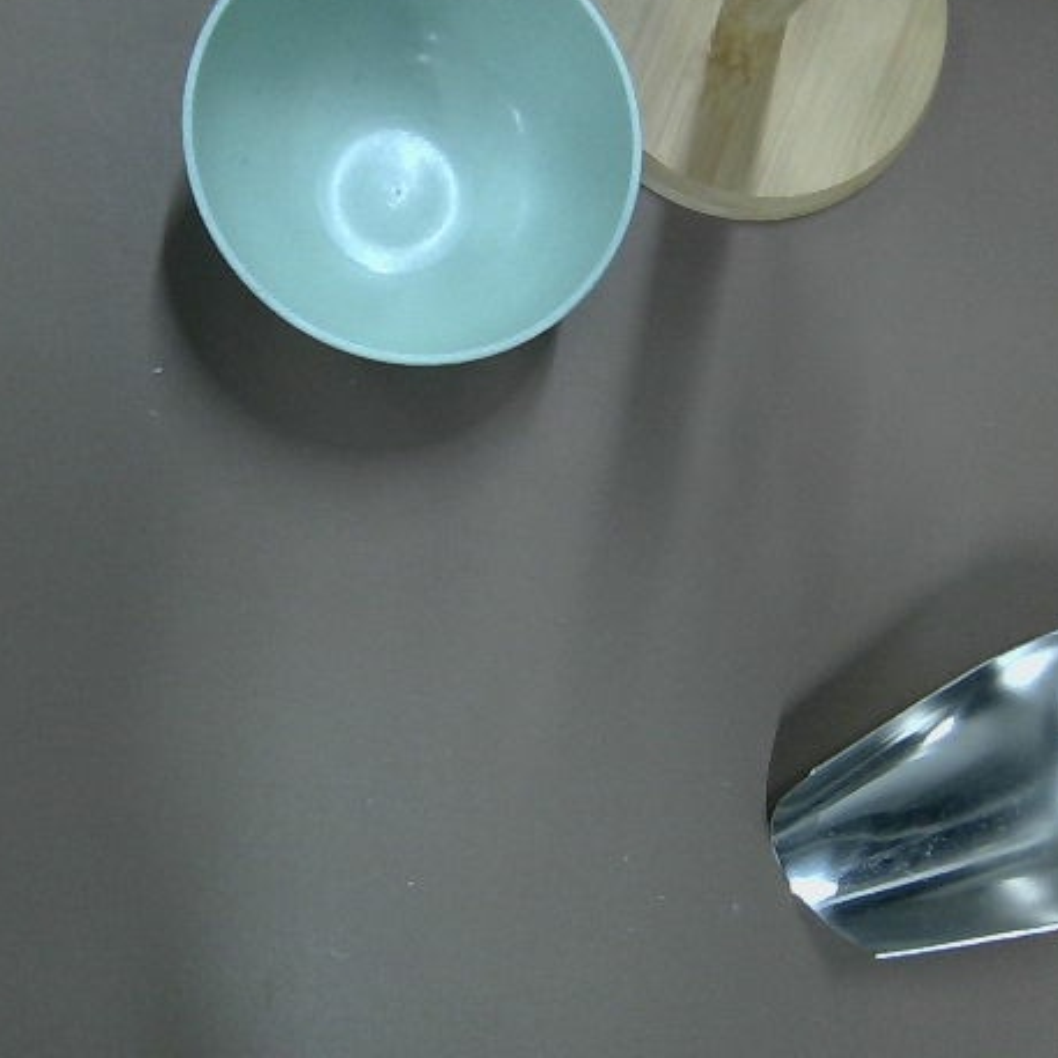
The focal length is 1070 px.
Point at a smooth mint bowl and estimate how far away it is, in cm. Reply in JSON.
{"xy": [410, 119], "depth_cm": 36.2}
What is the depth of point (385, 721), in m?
0.36
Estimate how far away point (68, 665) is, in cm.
34.4
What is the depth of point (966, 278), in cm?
39.7
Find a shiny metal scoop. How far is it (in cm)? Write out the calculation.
Location: (992, 813)
Edges: (957, 679), (1002, 939)
Apparent size = √((1002 − 957)² + (939 − 679)²) = 264 px
Real size ≈ 9.1 cm
Distance = focal length × real size / apparent size = 1070 × 9.1 / 264 = 36.9 cm
